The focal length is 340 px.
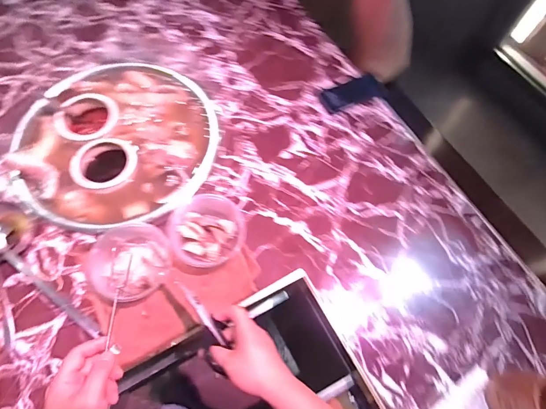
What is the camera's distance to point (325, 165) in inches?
29.18

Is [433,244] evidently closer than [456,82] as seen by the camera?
Yes

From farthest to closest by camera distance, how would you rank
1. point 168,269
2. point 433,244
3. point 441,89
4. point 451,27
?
point 441,89, point 451,27, point 433,244, point 168,269

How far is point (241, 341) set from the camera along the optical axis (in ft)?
1.483

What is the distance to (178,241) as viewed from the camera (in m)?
0.624

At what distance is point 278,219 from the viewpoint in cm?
68.9

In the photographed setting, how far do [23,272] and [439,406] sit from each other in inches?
30.45

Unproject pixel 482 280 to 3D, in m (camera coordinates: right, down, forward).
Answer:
(0.402, 0.146, 0.646)

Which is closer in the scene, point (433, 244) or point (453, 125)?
point (433, 244)

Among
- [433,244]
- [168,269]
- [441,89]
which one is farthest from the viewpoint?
[441,89]

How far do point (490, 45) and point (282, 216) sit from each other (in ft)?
5.935

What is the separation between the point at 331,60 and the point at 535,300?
2.265 feet

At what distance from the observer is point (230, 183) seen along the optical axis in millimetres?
722

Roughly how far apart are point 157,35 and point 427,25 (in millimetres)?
1723

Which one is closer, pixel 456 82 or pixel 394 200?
pixel 394 200

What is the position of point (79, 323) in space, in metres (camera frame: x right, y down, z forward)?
(-0.335, 0.206, 0.584)

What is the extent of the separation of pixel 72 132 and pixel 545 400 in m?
0.996

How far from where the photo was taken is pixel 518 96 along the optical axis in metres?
1.762

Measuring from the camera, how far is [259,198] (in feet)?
2.326

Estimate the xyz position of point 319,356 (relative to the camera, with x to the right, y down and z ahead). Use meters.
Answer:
(0.182, 0.592, 1.309)

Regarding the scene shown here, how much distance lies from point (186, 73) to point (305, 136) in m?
0.341

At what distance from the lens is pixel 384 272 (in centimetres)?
64.8

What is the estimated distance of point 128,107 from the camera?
0.803 metres
